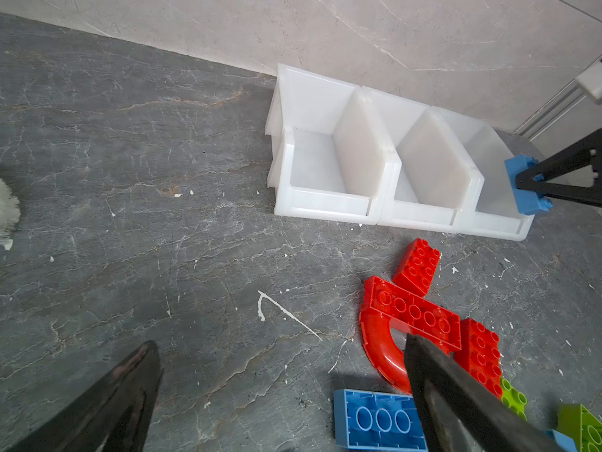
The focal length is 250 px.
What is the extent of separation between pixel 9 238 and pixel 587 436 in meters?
0.523

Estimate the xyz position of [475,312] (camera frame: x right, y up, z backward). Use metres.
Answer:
(0.202, -0.094, -0.312)

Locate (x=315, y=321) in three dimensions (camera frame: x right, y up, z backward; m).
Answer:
(0.012, -0.082, -0.239)

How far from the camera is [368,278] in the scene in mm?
285

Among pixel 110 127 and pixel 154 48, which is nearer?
pixel 110 127

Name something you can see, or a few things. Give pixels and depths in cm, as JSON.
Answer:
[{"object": "red arch", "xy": [379, 352], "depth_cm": 23.4}]

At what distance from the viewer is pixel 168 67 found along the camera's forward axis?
1.166 feet

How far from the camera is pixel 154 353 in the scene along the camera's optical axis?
9.0 centimetres

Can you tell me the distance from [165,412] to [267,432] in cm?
7.2

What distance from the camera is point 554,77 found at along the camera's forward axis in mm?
614

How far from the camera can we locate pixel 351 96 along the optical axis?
34.2cm

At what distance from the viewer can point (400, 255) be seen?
0.317 m

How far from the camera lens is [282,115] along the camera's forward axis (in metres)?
0.253

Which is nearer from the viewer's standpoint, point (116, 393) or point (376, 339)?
point (116, 393)

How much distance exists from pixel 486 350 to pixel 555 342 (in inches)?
5.50

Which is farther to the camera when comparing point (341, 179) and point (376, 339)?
point (341, 179)

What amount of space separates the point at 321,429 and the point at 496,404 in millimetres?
169

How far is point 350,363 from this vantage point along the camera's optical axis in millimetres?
231
